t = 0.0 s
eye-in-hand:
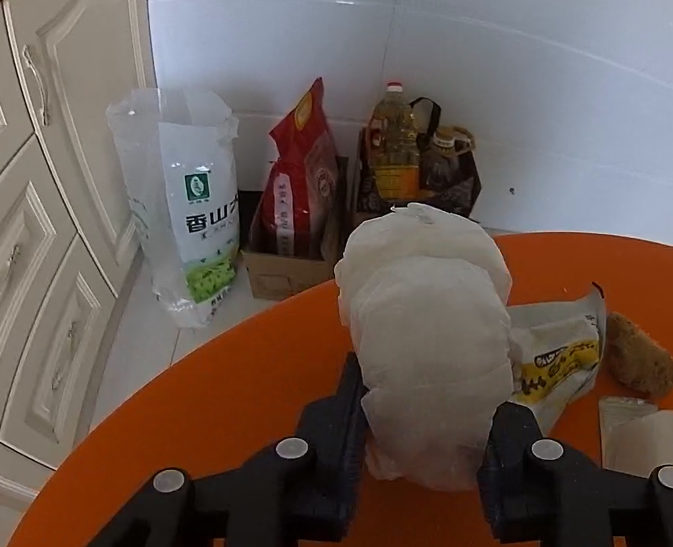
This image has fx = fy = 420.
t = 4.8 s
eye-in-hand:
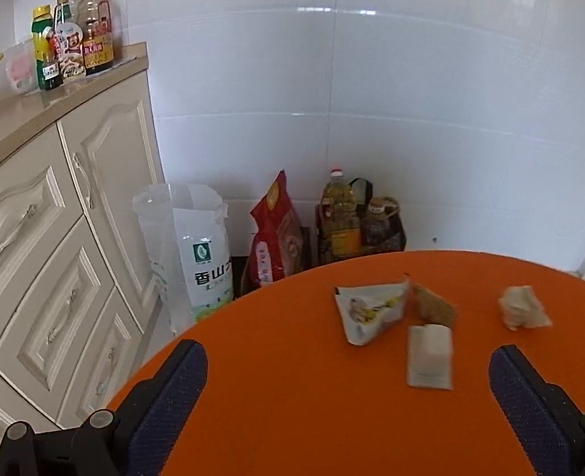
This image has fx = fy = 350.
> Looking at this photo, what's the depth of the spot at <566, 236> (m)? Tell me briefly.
That's 0.877 m.
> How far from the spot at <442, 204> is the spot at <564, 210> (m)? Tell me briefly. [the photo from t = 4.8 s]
It comes to 0.418 m.
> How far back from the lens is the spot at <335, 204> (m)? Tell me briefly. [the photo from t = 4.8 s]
0.824 m, roughly.
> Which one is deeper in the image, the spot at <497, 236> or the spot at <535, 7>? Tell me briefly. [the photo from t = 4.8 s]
Probably the spot at <497, 236>.
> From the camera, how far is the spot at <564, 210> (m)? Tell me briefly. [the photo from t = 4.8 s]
0.822 m.
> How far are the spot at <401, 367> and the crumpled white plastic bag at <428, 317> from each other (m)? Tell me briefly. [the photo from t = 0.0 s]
Estimated: 0.012 m.
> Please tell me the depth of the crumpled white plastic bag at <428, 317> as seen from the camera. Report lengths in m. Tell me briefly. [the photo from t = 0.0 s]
Maybe 0.088 m.
